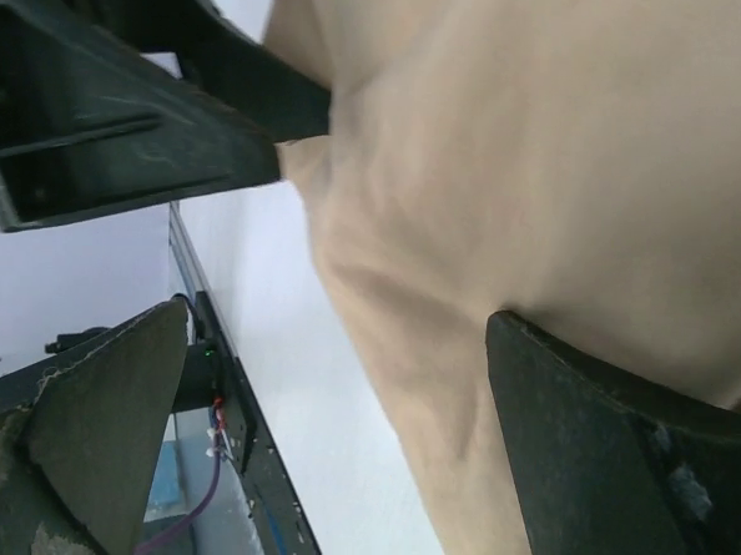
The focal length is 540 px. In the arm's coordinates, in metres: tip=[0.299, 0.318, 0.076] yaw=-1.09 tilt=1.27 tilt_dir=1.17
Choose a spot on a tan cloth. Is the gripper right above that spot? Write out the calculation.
Tan cloth: at (624, 144)
Going straight down, the gripper lands at: (463, 308)
Offset right in the picture: about 0.054 m
Offset up in the picture: about 0.044 m
Picture right, in the arm's axes = (cos(yaw), sin(yaw)) = (cos(-1.09), sin(-1.09)) = (0.462, -0.887)
Picture up, in the arm's axes = (-sin(yaw), cos(yaw)) = (0.887, 0.462)
Move = offset right * picture right + offset up * picture up = 0.054 * (0.462, -0.887) + 0.044 * (0.887, 0.462) = (0.064, -0.028) m
Target = tip + move = (0.299, 0.318) + (0.064, -0.028) = (0.363, 0.290) m
Distance to move = sqrt(0.064^2 + (-0.028)^2) = 0.070 m
Lined up (within 0.02 m)? 0.070 >= 0.02, so no
